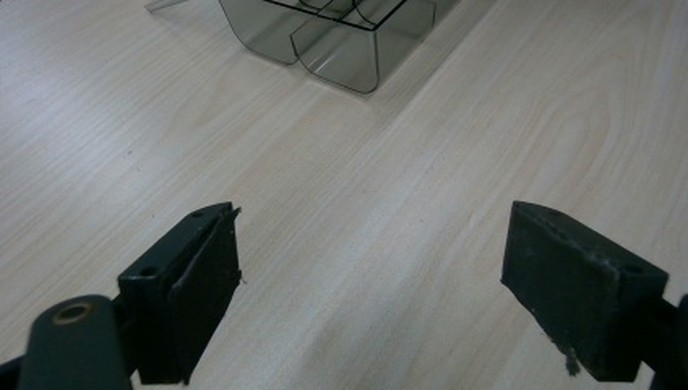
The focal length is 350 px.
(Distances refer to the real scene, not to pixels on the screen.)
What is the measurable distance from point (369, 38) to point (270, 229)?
11.1 cm

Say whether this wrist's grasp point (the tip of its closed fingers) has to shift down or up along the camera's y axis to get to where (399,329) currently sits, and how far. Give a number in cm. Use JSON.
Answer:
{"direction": "down", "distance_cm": 4.4}

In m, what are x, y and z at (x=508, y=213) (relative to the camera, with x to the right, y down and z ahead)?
(0.073, 0.008, 0.155)

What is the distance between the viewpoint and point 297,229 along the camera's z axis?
6.52 inches

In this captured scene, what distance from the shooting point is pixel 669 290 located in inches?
4.48

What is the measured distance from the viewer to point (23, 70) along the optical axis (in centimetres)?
28.1

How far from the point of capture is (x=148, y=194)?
191 mm

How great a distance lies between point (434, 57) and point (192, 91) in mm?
158

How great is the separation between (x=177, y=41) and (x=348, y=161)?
186mm

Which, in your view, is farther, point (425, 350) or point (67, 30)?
point (67, 30)

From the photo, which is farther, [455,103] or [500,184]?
[455,103]

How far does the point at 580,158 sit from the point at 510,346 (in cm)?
9.6

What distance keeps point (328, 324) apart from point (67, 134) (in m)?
0.217

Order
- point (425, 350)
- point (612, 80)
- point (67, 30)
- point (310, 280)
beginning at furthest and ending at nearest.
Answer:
point (67, 30) > point (612, 80) > point (310, 280) > point (425, 350)

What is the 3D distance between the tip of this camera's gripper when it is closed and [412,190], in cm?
6.0

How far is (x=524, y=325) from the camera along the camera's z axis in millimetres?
130

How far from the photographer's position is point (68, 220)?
189mm

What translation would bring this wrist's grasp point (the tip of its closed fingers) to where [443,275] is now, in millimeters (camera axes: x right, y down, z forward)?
(31, 25, 31)

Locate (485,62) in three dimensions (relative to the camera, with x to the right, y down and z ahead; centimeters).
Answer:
(8.4, -7.8, 20.7)

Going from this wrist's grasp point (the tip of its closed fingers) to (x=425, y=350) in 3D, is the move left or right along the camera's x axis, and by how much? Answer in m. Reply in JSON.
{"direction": "right", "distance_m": 0.021}

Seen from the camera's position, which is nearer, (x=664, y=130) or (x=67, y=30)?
(x=664, y=130)

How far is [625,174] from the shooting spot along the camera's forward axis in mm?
156

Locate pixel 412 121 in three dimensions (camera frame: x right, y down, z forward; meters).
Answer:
(0.037, -0.040, 0.192)

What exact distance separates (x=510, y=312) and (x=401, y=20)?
0.557 ft

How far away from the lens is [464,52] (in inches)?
8.44

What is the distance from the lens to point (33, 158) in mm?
221

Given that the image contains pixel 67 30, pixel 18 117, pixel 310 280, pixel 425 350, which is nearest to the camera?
pixel 425 350
